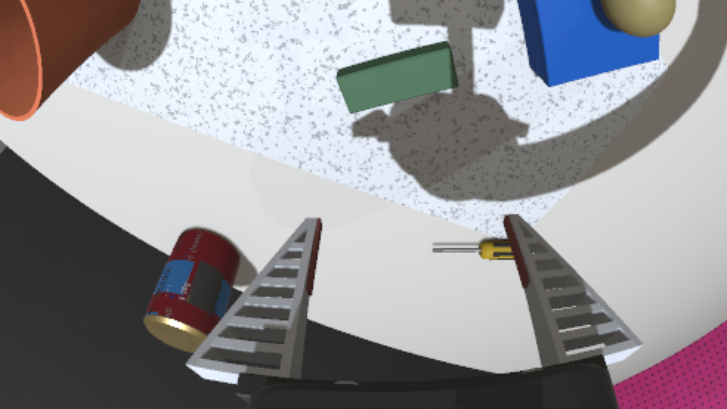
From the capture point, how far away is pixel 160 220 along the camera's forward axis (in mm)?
322

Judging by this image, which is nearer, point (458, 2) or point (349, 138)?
point (458, 2)

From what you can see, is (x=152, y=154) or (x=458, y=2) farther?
(x=152, y=154)

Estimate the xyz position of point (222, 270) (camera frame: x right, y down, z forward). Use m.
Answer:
(-0.137, 0.066, 0.310)

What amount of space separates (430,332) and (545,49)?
0.419 metres

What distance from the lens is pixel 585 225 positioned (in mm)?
306

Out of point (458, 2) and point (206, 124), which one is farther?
point (206, 124)

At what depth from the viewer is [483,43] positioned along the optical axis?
190 millimetres

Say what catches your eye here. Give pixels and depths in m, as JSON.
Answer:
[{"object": "screwdriver", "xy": [485, 250], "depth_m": 0.309}, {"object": "block", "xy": [398, 77], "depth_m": 0.194}, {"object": "cup", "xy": [56, 22], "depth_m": 0.097}, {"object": "can", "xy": [192, 290], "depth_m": 0.275}]

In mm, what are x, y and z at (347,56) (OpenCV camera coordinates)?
(-11, -93, 202)

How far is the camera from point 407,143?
24.7cm

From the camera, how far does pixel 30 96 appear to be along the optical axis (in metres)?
0.123

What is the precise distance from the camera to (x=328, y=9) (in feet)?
0.592

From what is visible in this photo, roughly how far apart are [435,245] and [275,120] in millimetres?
192

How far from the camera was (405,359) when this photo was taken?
2.474ft

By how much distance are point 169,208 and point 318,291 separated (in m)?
0.193

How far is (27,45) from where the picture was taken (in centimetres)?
12.4

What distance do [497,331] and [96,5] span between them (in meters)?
0.584
